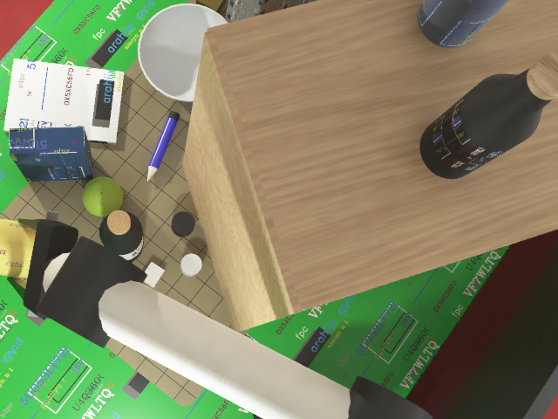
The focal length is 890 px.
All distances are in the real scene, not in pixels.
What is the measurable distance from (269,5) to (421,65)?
1.520 feet

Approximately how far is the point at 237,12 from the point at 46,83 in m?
0.321

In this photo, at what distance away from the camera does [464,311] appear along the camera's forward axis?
144.2 centimetres

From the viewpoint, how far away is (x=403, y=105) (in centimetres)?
86.1

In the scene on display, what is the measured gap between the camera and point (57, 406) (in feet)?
4.356

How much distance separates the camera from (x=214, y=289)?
4.558 ft

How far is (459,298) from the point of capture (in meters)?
1.444

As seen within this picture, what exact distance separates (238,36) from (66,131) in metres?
0.445

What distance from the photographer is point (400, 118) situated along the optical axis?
858 mm

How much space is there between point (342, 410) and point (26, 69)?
82.7cm

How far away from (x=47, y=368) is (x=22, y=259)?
241 mm

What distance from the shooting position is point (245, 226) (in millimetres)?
948

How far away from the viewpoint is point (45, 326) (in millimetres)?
1345

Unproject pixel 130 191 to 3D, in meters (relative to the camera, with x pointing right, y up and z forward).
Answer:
(-0.233, 0.028, 1.396)

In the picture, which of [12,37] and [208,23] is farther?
[12,37]

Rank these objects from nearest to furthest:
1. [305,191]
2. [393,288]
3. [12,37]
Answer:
[305,191]
[393,288]
[12,37]

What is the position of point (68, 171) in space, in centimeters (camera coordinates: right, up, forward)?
(-31.3, 5.6, 132.3)

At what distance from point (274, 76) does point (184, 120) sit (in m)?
0.599

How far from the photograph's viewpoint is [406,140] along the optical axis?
2.805ft

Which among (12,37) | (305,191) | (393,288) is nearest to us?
(305,191)

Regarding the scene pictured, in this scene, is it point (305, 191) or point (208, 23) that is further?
point (208, 23)

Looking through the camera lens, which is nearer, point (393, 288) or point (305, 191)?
point (305, 191)

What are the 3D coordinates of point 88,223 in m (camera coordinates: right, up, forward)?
(-0.295, -0.022, 1.379)
